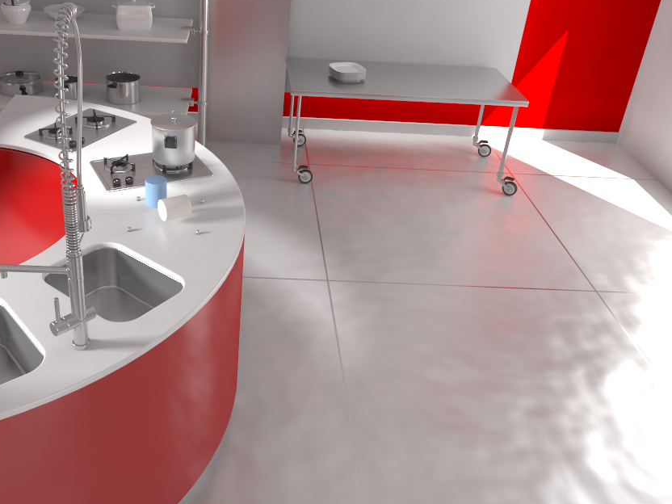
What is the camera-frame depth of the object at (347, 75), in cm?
486.9
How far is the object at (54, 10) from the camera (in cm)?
487.3
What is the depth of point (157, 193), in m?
2.669
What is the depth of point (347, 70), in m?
4.844
